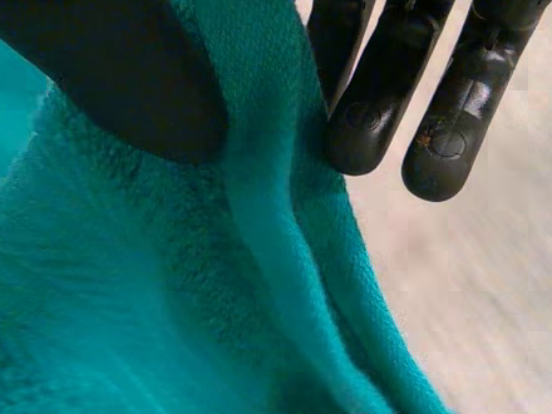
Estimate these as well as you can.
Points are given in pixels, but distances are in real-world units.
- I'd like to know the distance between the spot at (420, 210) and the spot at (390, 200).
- around 4.3 cm
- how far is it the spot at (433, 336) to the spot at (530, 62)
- around 35.5 cm
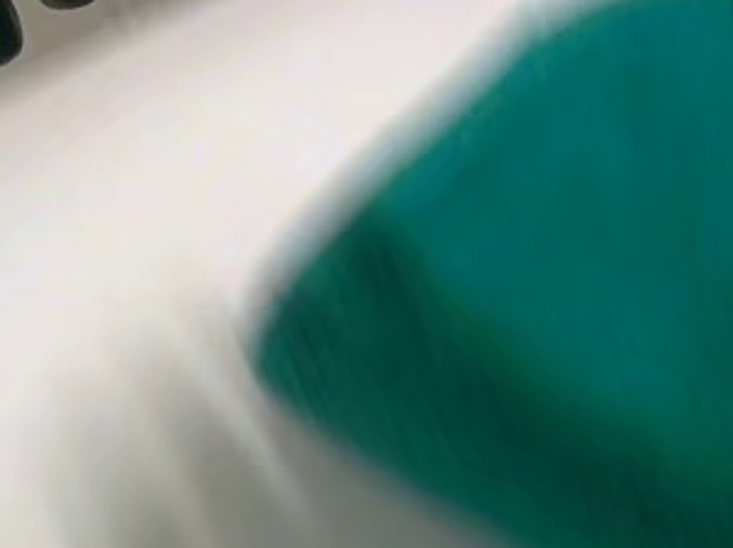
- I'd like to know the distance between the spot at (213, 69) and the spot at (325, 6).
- around 8.0 cm
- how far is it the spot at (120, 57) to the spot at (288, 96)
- around 17.9 cm
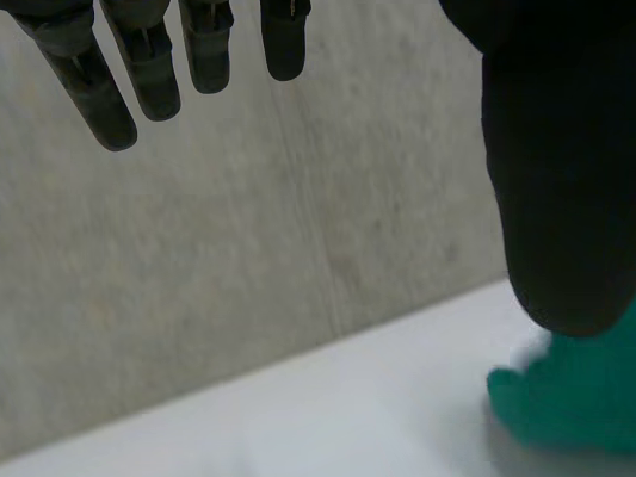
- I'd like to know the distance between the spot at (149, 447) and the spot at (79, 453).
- around 9.8 cm
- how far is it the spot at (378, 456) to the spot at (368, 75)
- around 50.6 cm
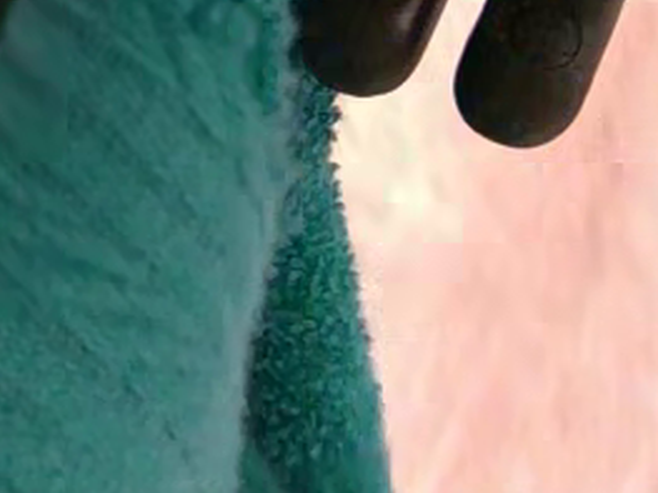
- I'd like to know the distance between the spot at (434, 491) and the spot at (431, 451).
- around 2.4 cm
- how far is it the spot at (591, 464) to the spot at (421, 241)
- around 16.2 cm
